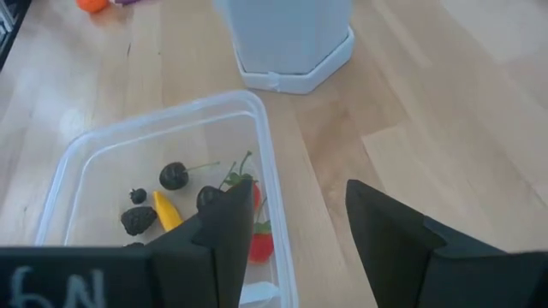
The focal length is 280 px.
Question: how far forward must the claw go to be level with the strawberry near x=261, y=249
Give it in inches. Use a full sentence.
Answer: Along where the gripper points, the separation between its tips and the strawberry near x=261, y=249 is 2.6 in.

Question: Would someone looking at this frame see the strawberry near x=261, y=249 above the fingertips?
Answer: No.

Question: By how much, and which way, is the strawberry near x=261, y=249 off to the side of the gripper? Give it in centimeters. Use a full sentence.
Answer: The sideways correction needed to align the end effector with the strawberry near x=261, y=249 is 1.9 cm left.

